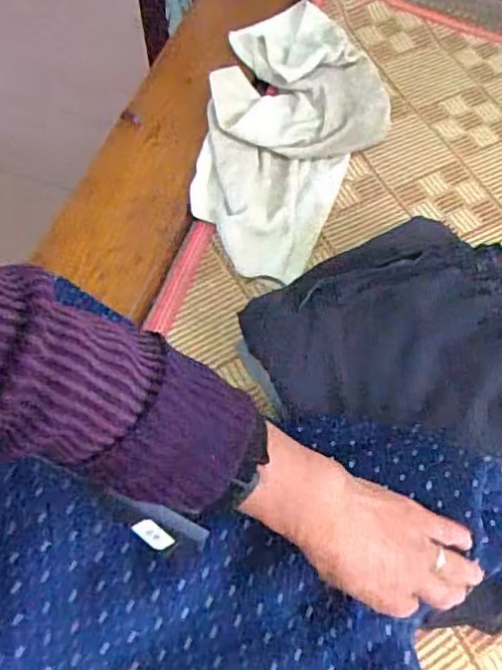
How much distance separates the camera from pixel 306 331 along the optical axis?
551 mm

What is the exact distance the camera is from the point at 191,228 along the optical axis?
2.245 ft

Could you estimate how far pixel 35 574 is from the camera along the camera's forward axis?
0.49m

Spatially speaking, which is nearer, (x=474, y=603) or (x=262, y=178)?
(x=474, y=603)

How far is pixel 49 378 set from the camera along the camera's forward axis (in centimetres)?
27.6

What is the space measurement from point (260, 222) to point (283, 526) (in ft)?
1.22

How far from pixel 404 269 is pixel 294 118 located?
0.27 meters

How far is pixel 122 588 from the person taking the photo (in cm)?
51.3

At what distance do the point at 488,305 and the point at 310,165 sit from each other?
27.9 centimetres

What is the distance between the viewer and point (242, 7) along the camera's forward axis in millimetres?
953

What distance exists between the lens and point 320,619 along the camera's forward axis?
495mm

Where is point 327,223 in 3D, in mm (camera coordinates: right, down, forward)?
(86, -126, 687)

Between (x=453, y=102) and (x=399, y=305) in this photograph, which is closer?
(x=399, y=305)

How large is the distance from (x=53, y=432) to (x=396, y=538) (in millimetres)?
236

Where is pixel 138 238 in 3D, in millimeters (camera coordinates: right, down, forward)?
(-113, -100, 645)

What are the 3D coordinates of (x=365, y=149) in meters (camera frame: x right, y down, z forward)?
(0.137, -0.223, 0.727)

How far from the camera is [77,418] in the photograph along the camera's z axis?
286 mm

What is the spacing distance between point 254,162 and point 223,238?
0.11m

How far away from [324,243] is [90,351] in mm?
438

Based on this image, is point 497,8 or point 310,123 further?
point 497,8

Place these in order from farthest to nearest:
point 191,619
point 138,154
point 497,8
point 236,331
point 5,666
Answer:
point 497,8, point 138,154, point 236,331, point 191,619, point 5,666

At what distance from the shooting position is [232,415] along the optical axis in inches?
12.75

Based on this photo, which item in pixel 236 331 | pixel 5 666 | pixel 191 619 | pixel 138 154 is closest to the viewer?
pixel 5 666
